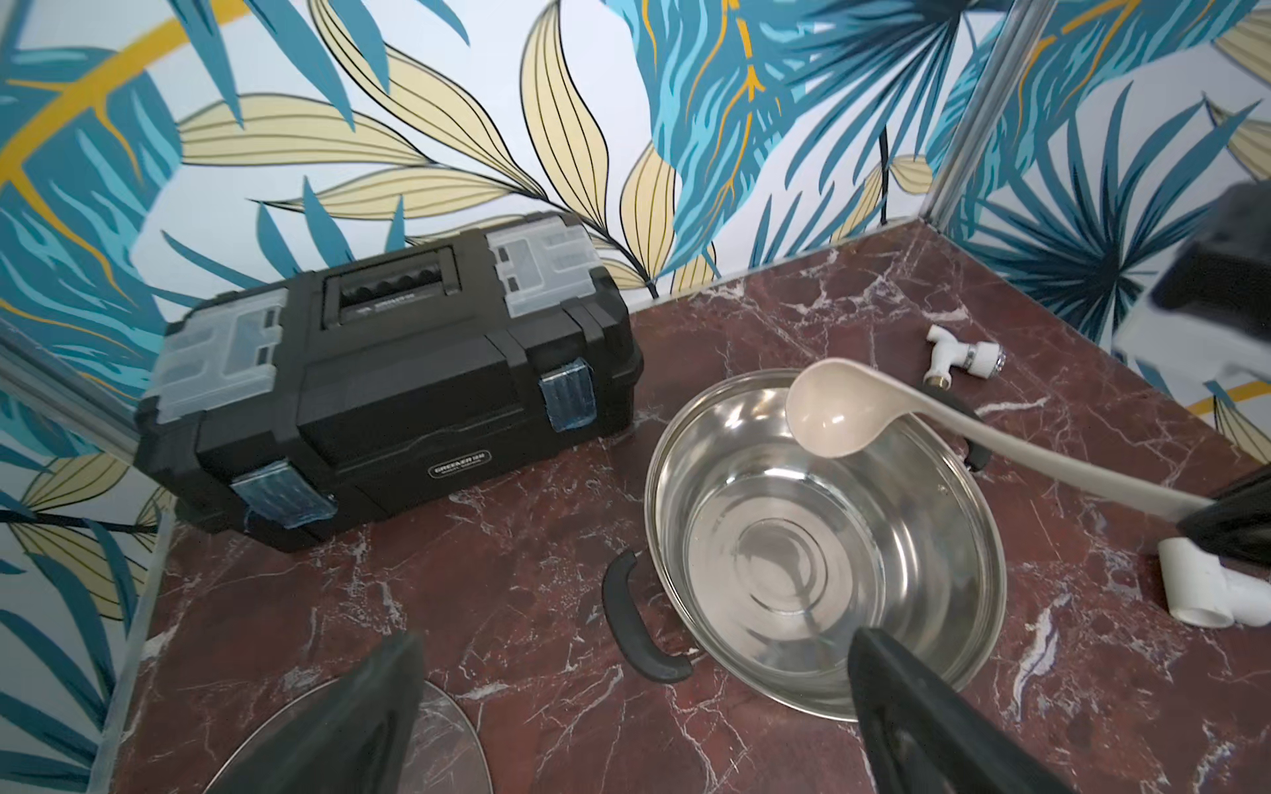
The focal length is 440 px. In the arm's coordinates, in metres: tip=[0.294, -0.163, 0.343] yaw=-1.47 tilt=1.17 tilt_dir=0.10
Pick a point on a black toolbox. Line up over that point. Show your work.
Black toolbox: pixel (351, 390)
Spot straight below the gripper: (637, 754)
Gap right in the image ≈ -0.230 m
Gap up in the image ≈ 0.213 m
Image right, in the arm's axes = (cos(yaw), sin(yaw)) = (cos(-1.47), sin(-1.47)) = (0.101, -0.995)
Image up, in the arm's axes = (-sin(yaw), cos(yaw)) = (0.995, 0.101)
Move = gap right · image right + gap up · image up = -0.230 · (0.101, -0.995) + 0.213 · (0.995, 0.101) = (0.189, 0.250) m
New position = tip + move = (0.294, -0.163) + (0.189, 0.250) = (0.483, 0.087) m
Distance to move = √(0.189² + 0.250²) = 0.313 m
Lined up before the move (within 0.02 m)? 0.313 ≥ 0.02, so no
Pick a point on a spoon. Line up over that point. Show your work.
Spoon: pixel (845, 401)
Spot straight below the gripper: (637, 754)
Gap right in the image ≈ 0.167 m
Gap up in the image ≈ 0.199 m
Image right, in the arm's axes = (cos(yaw), sin(yaw)) = (cos(-1.47), sin(-1.47)) = (0.101, -0.995)
Image up, in the arm's axes = (-sin(yaw), cos(yaw)) = (0.995, 0.101)
Move = gap right · image right + gap up · image up = 0.167 · (0.101, -0.995) + 0.199 · (0.995, 0.101) = (0.215, -0.146) m
New position = tip + move = (0.294, -0.163) + (0.215, -0.146) = (0.509, -0.309) m
Distance to move = √(0.215² + (-0.146)²) = 0.260 m
Lined up before the move (within 0.02 m)? 0.260 ≥ 0.02, so no
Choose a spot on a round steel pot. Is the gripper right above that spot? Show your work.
Round steel pot: pixel (801, 547)
Spot straight below the gripper: (637, 754)
Gap right in the image ≈ 0.164 m
Gap up in the image ≈ 0.151 m
Image right, in the arm's axes = (cos(yaw), sin(yaw)) = (cos(-1.47), sin(-1.47)) = (0.101, -0.995)
Image up, in the arm's axes = (-sin(yaw), cos(yaw)) = (0.995, 0.101)
Move = gap right · image right + gap up · image up = 0.164 · (0.101, -0.995) + 0.151 · (0.995, 0.101) = (0.167, -0.148) m
New position = tip + move = (0.294, -0.163) + (0.167, -0.148) = (0.461, -0.311) m
Distance to move = √(0.167² + (-0.148)²) = 0.223 m
Lined up (within 0.02 m)? 0.223 ≥ 0.02, so no
